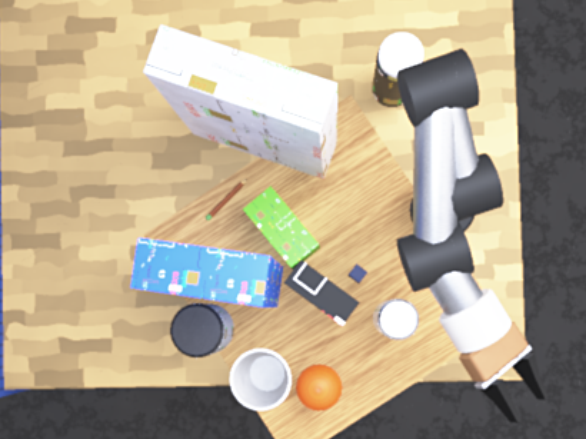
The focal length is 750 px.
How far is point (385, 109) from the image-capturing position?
113.4 centimetres

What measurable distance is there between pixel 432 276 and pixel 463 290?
42 millimetres

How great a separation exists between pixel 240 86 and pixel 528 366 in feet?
1.595

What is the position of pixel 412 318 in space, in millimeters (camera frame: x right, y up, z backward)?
(154, -128, -963)

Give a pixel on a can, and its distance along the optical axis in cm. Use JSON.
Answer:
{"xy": [202, 329], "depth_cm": 100.0}

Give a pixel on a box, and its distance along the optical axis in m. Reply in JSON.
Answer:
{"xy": [282, 228], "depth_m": 1.054}

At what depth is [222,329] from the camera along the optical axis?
100.0 centimetres

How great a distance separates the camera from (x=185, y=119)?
104.7 cm

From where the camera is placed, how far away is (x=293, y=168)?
112.1 cm

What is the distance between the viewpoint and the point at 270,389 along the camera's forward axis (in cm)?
108.9

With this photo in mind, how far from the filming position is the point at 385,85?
103.6 centimetres

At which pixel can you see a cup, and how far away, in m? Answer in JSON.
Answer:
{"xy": [260, 379], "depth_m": 1.092}

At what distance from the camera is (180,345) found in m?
0.999

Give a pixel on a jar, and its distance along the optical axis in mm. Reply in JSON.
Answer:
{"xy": [392, 60], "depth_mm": 987}

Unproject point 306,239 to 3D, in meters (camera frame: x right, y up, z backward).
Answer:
(0.019, -0.029, -1.050)

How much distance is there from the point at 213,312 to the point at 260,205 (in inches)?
6.60

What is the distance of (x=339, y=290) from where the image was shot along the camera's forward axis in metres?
0.927
